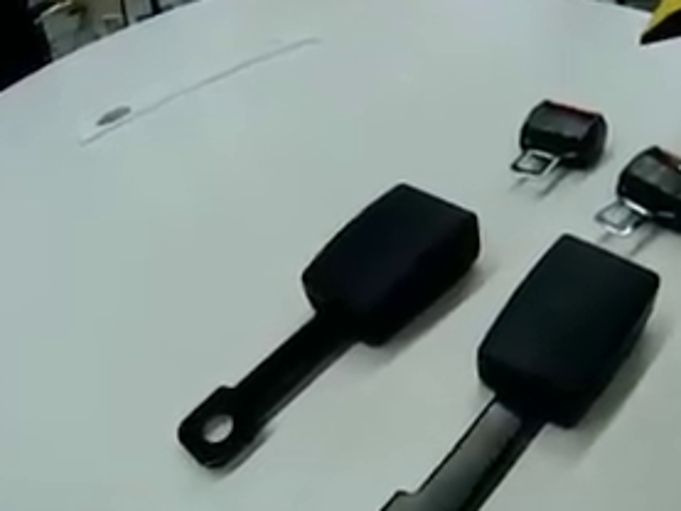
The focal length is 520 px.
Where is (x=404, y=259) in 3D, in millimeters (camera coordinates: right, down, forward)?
(28, 2, 225)

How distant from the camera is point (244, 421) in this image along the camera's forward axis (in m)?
0.202

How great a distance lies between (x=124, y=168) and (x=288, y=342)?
0.821ft

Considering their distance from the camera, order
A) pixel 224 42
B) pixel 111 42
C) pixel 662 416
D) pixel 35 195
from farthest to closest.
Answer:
pixel 111 42
pixel 224 42
pixel 35 195
pixel 662 416

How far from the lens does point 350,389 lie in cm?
21.1

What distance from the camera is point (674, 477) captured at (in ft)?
0.500

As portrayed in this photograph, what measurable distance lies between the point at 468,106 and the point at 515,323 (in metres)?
0.243

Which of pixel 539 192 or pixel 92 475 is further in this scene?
pixel 539 192

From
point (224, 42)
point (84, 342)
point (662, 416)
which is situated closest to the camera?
point (662, 416)

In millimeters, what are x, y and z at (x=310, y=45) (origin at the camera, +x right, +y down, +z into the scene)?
(-40, -229, 542)

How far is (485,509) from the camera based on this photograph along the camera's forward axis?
162 millimetres

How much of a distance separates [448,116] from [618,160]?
0.129 m

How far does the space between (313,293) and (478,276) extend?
0.268 ft

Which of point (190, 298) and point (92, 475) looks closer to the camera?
point (92, 475)

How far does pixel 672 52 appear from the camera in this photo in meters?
0.466

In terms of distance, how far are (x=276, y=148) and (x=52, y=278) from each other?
0.180 m

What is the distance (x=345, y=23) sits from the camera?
0.599m

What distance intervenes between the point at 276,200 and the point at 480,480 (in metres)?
0.210

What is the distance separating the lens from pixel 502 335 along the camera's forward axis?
18.7 centimetres

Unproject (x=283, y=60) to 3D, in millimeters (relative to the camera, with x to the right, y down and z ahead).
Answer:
(-65, -201, 516)

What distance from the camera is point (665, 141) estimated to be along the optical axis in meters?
0.323

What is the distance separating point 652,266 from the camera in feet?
0.766

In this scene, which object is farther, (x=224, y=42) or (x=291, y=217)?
(x=224, y=42)
